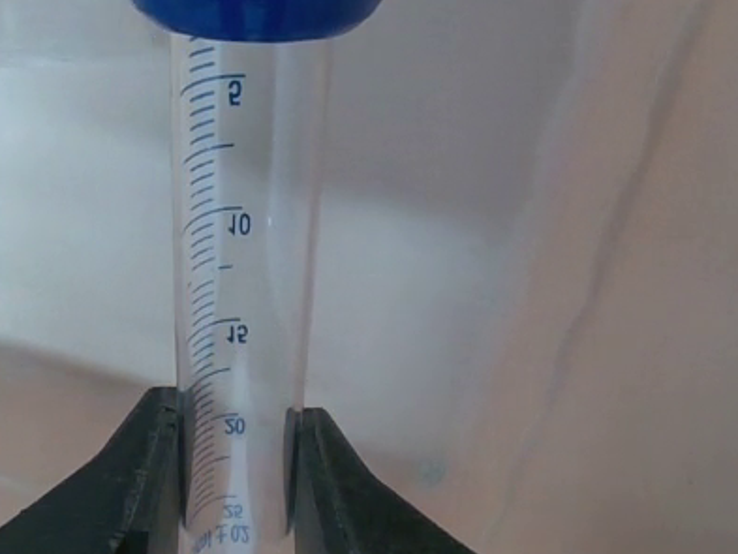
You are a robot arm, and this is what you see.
Could you figure out which of point column 61, row 312 and point column 308, row 438 is farther away?
point column 61, row 312
How far is point column 186, row 402 from where the picture was taken? [inches]
roughly 4.5 inches
Along the camera's optical axis, how much farther is point column 415, row 436 than point column 560, row 12? [inches]
roughly 2.6 inches
I'd like the distance from the camera to point column 352, row 308. [inches]
roughly 8.9 inches
how far is point column 186, row 402 from point column 415, row 436 in real life
[inches]
roughly 5.6 inches
Is point column 387, row 169 out past 10 inches from the camera? (yes/no)
no
In the actual world, point column 308, row 438 is how far from point column 61, row 312? [inches]
roughly 6.2 inches
What is the direct line distance between point column 387, row 169 and point column 352, row 308? [inches]
roughly 1.7 inches
